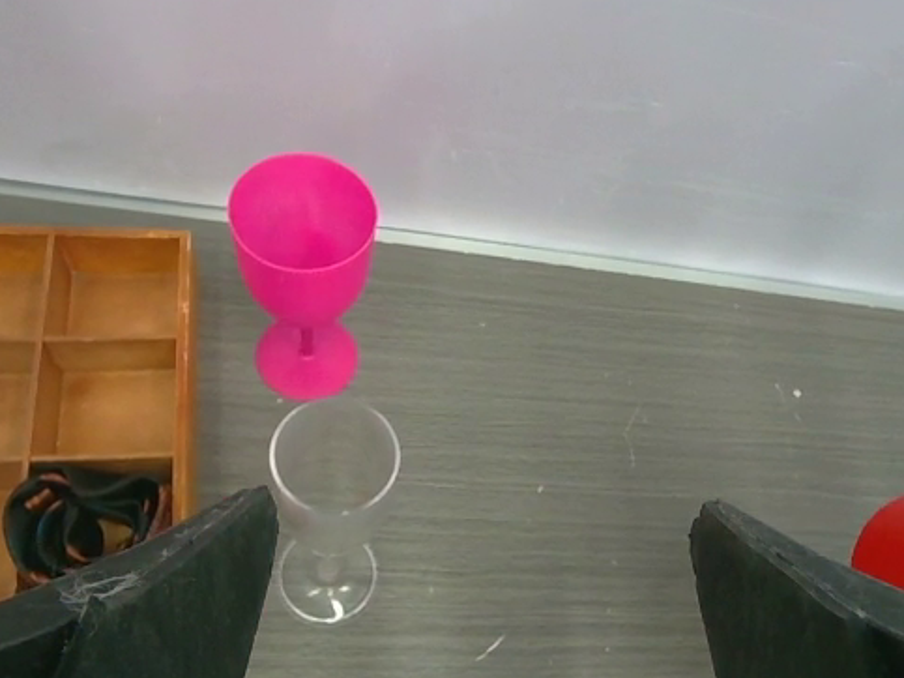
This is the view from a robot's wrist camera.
sideways move to the orange tray located at 45,338: 28.6 centimeters to the left
the pink goblet located at 298,210 horizontal side vs hand: left
tool tip to the pink goblet located at 298,210 along axis: 30.9 centimeters
